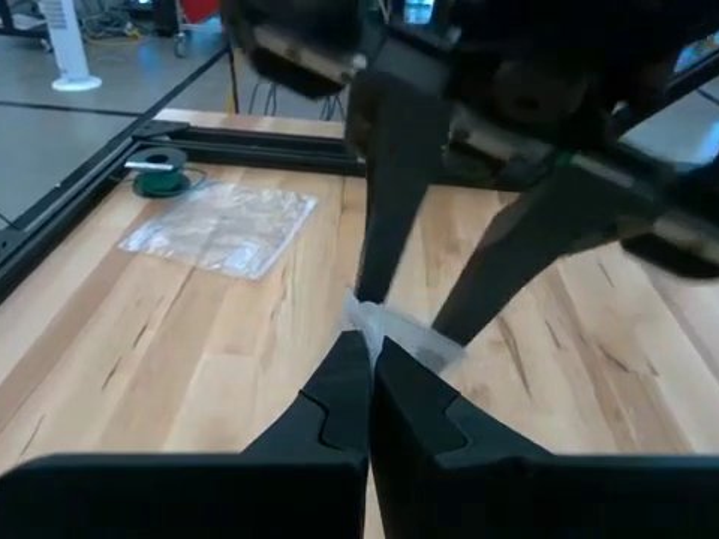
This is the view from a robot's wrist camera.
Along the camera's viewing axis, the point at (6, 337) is 0.355 m out.
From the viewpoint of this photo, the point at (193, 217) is 0.514 m away.
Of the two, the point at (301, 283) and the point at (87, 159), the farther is the point at (87, 159).
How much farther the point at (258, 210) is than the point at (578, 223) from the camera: 0.399 m.
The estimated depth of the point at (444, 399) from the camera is 0.074 m.
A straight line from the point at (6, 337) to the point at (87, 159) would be 2.129 m long.
